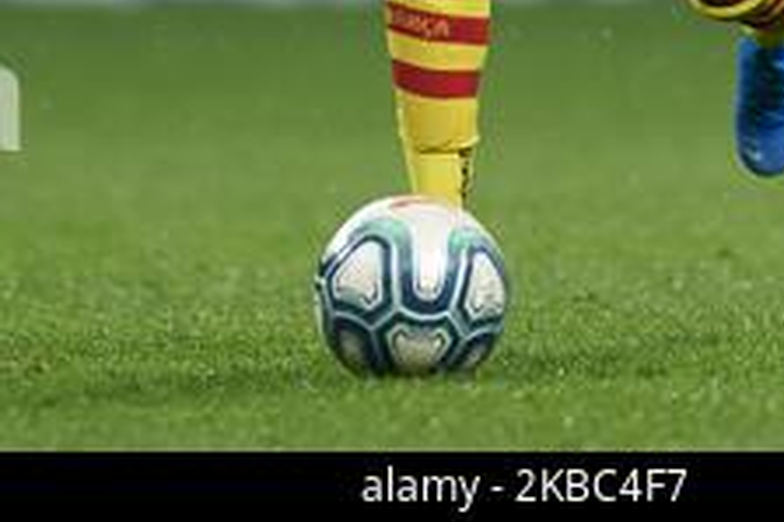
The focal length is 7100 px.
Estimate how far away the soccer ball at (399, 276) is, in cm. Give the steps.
Edges: (313, 286), (508, 286)
Physical size ≈ 27.9 cm
Size in pixels = 508 - 313 = 195 px
Distance from the camera = focal length · physical size / size in pixels = 7100 · 27.9 / 195 = 1015.8 cm
